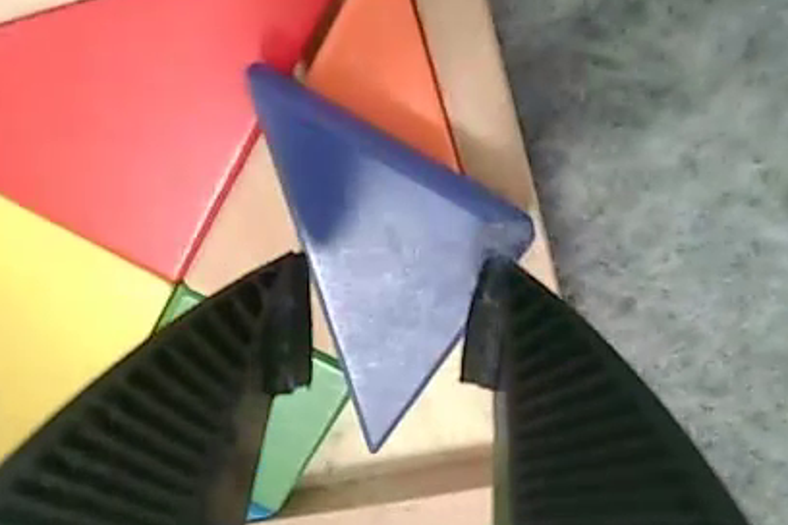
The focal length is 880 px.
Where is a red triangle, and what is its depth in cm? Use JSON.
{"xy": [99, 110], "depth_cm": 14.4}
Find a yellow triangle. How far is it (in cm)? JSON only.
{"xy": [26, 309], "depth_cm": 16.2}
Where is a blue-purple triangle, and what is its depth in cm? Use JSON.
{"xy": [400, 232], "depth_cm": 13.3}
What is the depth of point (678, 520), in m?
0.08
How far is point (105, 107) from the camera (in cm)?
14.4
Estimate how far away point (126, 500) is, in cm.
8.3
